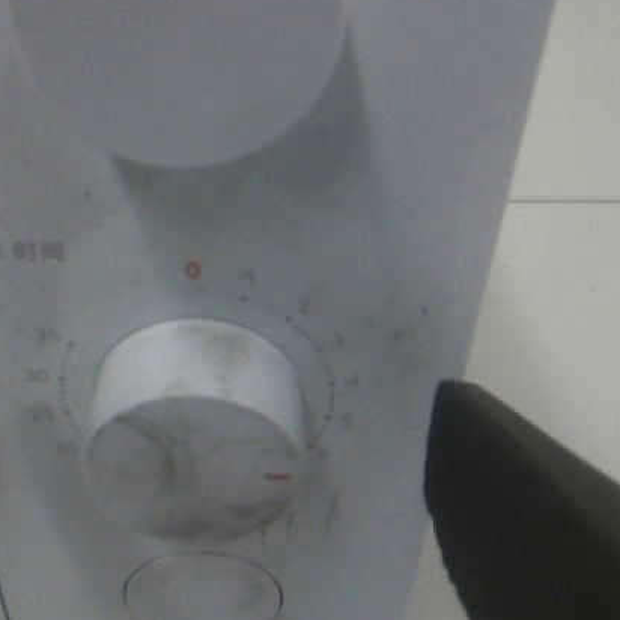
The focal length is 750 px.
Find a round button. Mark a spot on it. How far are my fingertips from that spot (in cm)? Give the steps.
Where the fingertips would meet: pixel (214, 433), depth ≈ 12.0 cm
Round button: pixel (203, 593), depth ≈ 16.8 cm
Forward = object depth - fingertip depth = 16.8 - 12.0 = 4.8 cm
Right of the fingertips ≈ -0.2 cm
Down from the fingertips ≈ 4.7 cm
Straight-line distance = √(forward² + right² + down²) = √(4.8² + (-0.2)² + 4.7²) = 6.7 cm
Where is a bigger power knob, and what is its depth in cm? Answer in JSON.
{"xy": [178, 26], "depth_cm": 8.2}
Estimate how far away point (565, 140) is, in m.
0.461
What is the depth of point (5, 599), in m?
0.172
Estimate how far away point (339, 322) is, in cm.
12.4
